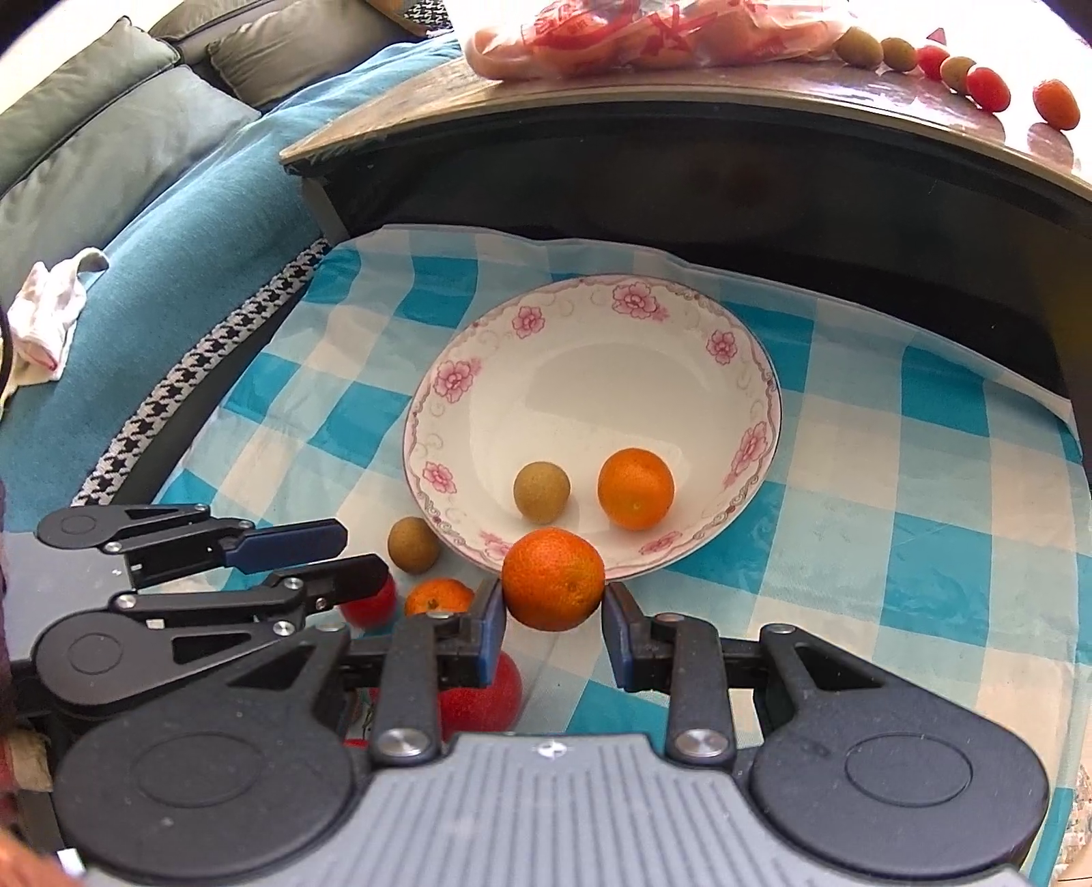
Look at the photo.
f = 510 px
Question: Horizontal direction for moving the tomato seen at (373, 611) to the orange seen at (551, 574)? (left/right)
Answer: Right.

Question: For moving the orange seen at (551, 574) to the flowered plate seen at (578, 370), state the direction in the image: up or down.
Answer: Up.

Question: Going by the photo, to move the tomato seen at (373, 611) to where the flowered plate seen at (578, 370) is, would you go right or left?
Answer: Right.

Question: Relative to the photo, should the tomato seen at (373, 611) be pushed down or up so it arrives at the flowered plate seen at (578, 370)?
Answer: Up.

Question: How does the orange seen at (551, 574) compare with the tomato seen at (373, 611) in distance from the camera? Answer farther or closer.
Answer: Closer.

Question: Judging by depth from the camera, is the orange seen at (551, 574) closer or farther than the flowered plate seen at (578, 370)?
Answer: Closer.

